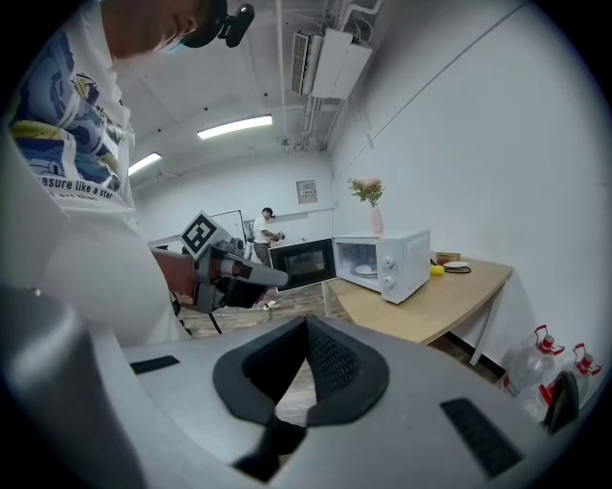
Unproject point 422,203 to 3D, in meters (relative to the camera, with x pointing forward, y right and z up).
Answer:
(1.069, 1.032, 0.365)

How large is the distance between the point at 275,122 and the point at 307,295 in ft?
10.319

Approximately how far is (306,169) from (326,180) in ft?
1.766

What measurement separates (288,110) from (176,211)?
135.05 inches

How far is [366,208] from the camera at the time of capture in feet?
6.712

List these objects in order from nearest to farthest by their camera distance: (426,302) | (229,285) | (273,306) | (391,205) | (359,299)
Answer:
(229,285), (426,302), (359,299), (391,205), (273,306)

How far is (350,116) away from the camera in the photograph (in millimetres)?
1845

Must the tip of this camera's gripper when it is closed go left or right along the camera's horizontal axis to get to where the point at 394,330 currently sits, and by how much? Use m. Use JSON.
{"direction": "right", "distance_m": 0.257}

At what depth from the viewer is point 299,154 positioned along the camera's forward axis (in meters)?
3.128

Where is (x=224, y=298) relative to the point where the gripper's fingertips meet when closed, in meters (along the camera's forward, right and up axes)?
(0.101, -0.126, -0.034)

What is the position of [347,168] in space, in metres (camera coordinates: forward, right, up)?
(2.428, 0.749, 1.399)

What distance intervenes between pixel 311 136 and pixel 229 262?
3426 mm

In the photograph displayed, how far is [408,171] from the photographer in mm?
1136

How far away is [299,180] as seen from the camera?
3.197 meters

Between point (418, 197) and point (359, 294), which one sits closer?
point (359, 294)

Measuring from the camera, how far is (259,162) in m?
3.026

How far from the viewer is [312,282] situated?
0.776 metres

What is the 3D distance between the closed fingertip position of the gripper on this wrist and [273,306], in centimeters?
210.7

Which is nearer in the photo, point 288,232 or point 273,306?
point 273,306

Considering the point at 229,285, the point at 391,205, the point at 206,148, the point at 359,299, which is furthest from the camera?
the point at 206,148

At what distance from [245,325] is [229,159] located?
3495mm

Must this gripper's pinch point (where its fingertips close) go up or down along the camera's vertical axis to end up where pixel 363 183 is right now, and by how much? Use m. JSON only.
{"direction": "up", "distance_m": 0.355}

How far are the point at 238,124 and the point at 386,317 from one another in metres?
2.753

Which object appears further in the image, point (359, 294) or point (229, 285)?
point (359, 294)

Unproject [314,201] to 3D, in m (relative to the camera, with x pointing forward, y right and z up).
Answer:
(3.295, 0.172, 0.996)

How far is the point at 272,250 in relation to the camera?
2.314 feet

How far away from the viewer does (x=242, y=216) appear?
10.207 feet
